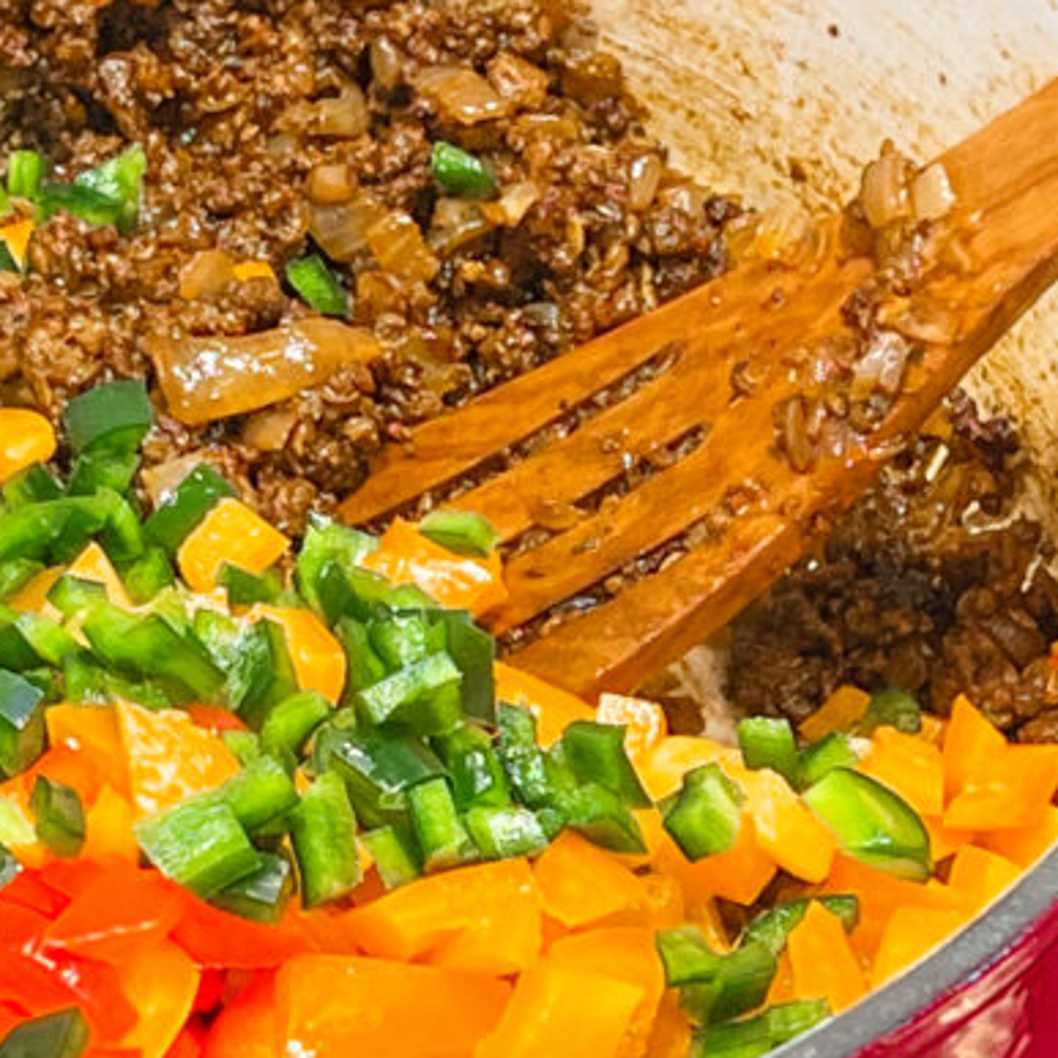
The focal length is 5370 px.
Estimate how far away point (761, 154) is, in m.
0.649
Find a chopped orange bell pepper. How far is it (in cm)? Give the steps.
Location: (384, 1015)
Endpoints: (282, 1012), (496, 1015)
Span in pixels = √((496 - 282)² + (1015 - 1012)²) = 214 px
True span ≈ 2.1 cm
Distance = focal length · true span / span in pixels = 5370 · 2.1 / 214 = 52.7 cm
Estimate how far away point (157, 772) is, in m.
0.536
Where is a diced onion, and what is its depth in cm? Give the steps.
Location: (255, 367)
Endpoints: (157, 392), (378, 340)
Span in pixels = √((378 - 157)² + (392 - 340)²) = 227 px
True span ≈ 2.7 cm
Distance = focal length · true span / span in pixels = 5370 · 2.7 / 227 = 63.9 cm
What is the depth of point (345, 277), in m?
0.654
